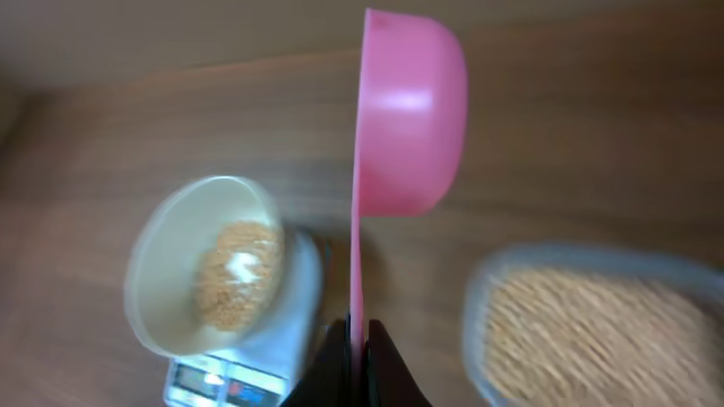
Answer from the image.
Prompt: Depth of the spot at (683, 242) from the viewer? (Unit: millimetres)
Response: Around 287 mm.

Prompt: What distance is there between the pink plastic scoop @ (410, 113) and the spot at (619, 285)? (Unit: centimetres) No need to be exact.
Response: Around 25 cm.

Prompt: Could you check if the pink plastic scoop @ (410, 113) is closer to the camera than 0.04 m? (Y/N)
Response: N.

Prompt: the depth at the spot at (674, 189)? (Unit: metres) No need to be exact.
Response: Around 0.30 m.

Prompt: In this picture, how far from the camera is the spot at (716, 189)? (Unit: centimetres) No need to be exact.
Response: Around 29 cm.

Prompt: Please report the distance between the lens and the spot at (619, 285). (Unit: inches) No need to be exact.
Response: Around 10 in.

